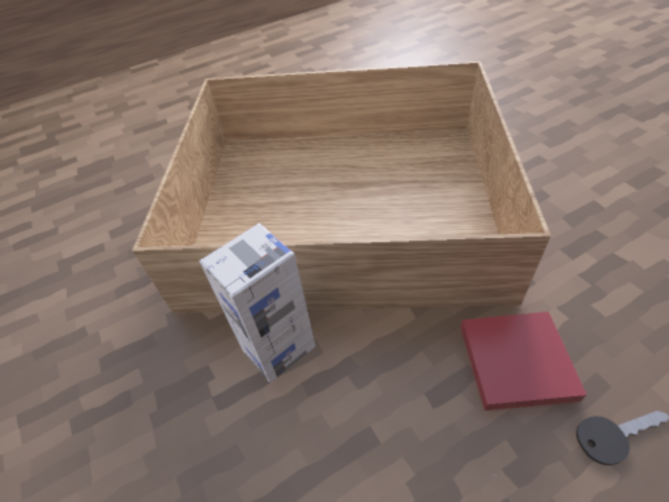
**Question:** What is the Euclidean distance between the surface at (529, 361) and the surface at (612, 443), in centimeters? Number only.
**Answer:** 5

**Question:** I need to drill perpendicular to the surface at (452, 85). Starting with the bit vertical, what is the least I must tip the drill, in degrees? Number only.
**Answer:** 90

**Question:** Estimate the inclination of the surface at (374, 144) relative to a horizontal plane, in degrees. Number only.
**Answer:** 0

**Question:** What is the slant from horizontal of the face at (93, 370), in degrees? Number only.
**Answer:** 0

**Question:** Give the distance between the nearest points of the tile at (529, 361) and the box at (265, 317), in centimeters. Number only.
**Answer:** 9

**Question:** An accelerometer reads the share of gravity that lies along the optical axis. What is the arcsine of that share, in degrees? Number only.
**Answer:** 49

